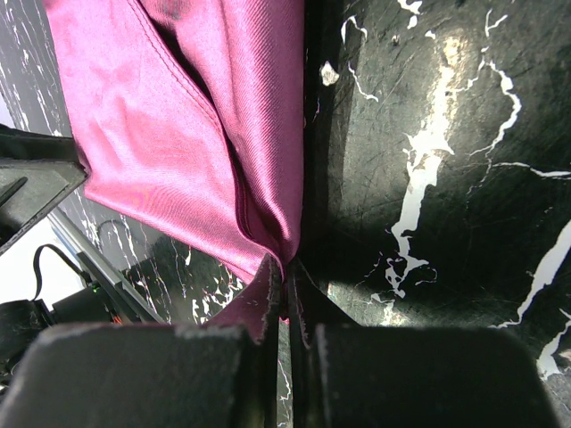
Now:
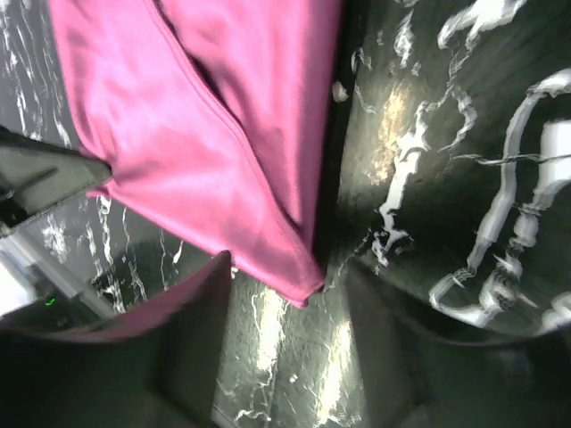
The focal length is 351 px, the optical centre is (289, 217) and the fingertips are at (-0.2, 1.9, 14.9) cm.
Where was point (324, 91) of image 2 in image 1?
[296, 71]
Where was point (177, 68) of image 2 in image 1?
[148, 43]
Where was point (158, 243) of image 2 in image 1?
[170, 244]
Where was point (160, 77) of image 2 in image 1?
[135, 56]
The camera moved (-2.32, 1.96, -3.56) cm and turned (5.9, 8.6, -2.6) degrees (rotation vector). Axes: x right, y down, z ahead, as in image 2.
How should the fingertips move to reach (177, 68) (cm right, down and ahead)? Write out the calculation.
In image 1: (148, 43)
Lens distortion: small
Without the rotation = (148, 43) rotated by (-5.9, -8.6, 2.6) degrees = (99, 68)
Shift in x = 99 - 177 = -78 px
Pixels from centre = 99 - 289 = -190 px
Depth = (focal length * move right - pixels from centre * move ahead) / shift = (351 * (-2.32) - (-190) * (-3.56)) / (-78) = (-814.32 - 676.4) / (-78) = -1490.72 / (-78) = 19.1 cm
Right of the camera = (x - centre x) * depth / focal length = (177 - 289) * 19.1 / 351 = -6.1 cm
Down from the camera = (y - centre y) * depth / focal length = (68 - 217) * 19.1 / 351 = -8.1 cm
From the fingertips = (right, down, depth) - fingertips = (-6.1, -8.1, 19.1) - (-0.2, 1.9, 14.9) = (-5.9, -10.0, 4.2) cm
Would closing now pinch that exact spot? no
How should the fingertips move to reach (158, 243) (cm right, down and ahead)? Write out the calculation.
In image 1: (170, 244)
Lens distortion: small
Without the rotation = (170, 244) rotated by (-5.9, -8.6, 2.6) degrees = (103, 277)
Shift in x = 103 - 158 = -55 px
Pixels from centre = 103 - 289 = -186 px
Depth = (focal length * move right - pixels from centre * move ahead) / shift = (351 * (-2.32) - (-186) * (-3.56)) / (-55) = (-814.32 - 662.16) / (-55) = -1476.48 / (-55) = 26.8 cm
Right of the camera = (x - centre x) * depth / focal length = (158 - 289) * 26.8 / 351 = -10.0 cm
Down from the camera = (y - centre y) * depth / focal length = (243 - 217) * 26.8 / 351 = 2.0 cm
From the fingertips = (right, down, depth) - fingertips = (-10.0, 2.0, 26.8) - (-0.2, 1.9, 14.9) = (-9.8, 0.1, 11.9) cm
Would closing now pinch that exact spot? no
